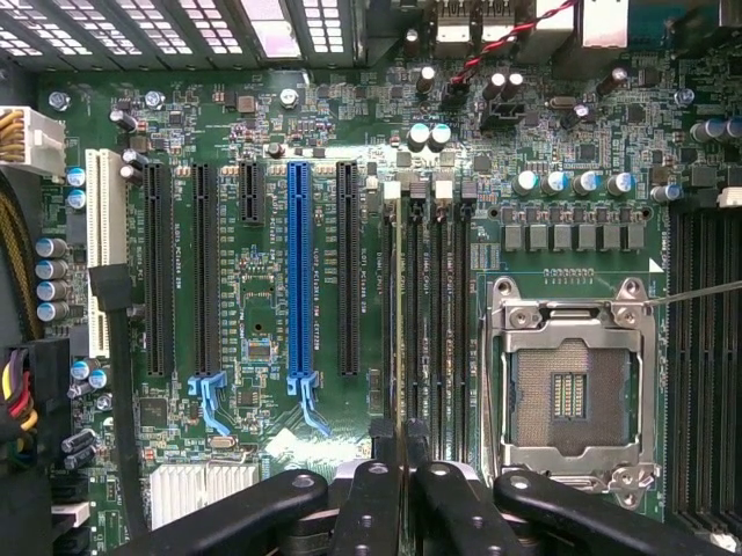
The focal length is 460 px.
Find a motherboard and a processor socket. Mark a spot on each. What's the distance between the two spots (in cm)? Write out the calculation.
Motherboard: at (354, 248), depth: about 19.6 cm
Processor socket: at (570, 359), depth: about 19.6 cm
Difference in the image plane: about 10.5 cm
Depth difference = 19.6 - 19.6 = 0.0 cm
Total distance = sqrt(difference in the image plane^2 + depth difference^2) = sqrt(10.5^2 + 0.0^2) = 10.5 cm
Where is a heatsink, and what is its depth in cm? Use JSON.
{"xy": [181, 489], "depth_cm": 19.3}
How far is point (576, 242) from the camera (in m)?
0.194
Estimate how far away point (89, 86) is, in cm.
19.7
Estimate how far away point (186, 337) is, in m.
0.200
